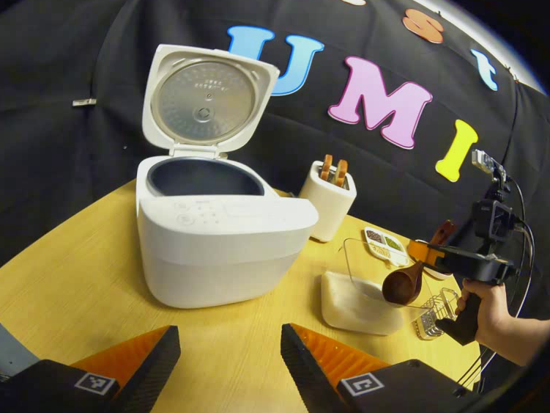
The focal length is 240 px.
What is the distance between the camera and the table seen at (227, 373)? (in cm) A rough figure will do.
23 cm.
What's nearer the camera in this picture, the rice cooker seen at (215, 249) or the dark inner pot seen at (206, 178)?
The rice cooker.
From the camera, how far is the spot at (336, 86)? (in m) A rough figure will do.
0.68 m.
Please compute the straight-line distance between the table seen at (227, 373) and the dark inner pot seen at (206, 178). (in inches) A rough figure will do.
16 in.
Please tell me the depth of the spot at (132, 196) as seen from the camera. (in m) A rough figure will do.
0.51 m.
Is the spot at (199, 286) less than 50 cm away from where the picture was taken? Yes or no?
Yes.
